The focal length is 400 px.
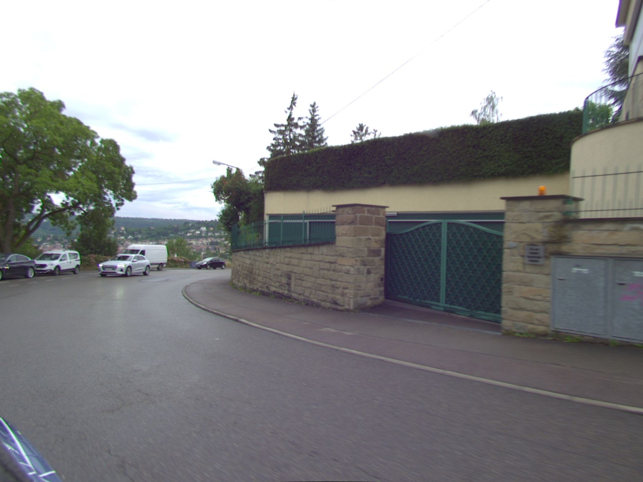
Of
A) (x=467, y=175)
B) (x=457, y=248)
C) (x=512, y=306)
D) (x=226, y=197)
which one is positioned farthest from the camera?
(x=226, y=197)

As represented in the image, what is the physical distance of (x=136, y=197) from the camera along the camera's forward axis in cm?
4117

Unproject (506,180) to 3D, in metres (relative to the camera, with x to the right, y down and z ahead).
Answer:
(5.59, -1.78, 11.93)

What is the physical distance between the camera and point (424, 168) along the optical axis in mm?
13518

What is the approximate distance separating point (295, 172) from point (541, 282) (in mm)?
12451

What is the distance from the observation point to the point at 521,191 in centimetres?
1178

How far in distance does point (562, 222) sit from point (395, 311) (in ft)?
17.1

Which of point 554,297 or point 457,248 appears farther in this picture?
point 457,248

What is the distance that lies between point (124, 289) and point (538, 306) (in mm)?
23976

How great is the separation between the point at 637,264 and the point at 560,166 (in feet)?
19.9

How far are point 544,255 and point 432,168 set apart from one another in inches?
283

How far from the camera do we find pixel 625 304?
590cm

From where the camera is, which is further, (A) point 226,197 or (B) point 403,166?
(A) point 226,197

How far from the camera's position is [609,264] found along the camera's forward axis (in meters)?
6.04

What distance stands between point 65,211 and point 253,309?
3228cm

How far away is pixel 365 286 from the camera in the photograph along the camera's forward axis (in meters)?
10.4

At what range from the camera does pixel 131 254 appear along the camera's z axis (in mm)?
40286

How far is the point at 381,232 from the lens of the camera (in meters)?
10.7

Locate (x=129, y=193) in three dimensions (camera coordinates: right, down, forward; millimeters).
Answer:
(-18375, -4427, 39024)

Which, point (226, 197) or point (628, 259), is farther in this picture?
point (226, 197)

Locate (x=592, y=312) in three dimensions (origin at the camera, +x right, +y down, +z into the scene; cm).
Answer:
(428, 110, 621)

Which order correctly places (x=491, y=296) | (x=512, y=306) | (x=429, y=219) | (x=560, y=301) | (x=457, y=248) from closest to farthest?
1. (x=560, y=301)
2. (x=512, y=306)
3. (x=491, y=296)
4. (x=457, y=248)
5. (x=429, y=219)

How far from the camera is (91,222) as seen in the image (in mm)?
37343
